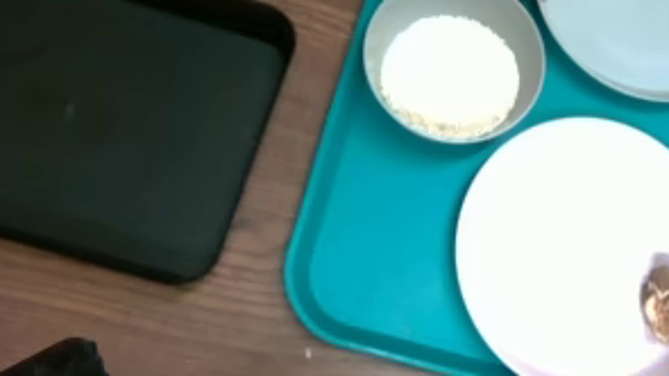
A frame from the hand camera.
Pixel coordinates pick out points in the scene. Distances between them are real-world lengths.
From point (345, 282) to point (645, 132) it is 23.9 cm.
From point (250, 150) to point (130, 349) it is 14.2 cm.
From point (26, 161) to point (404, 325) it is 26.3 cm.
